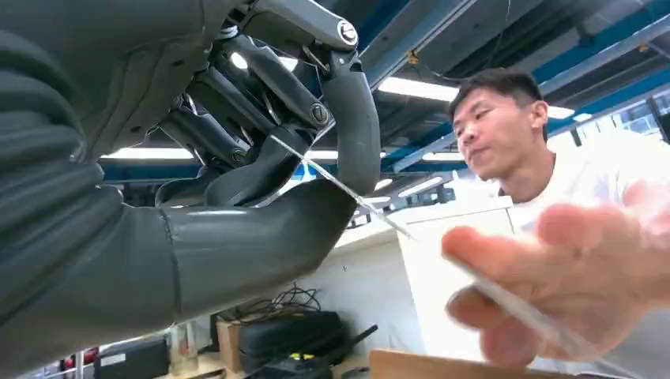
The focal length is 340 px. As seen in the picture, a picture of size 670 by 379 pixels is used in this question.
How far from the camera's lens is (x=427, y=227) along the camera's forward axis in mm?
411

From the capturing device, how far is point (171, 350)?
39.39 inches
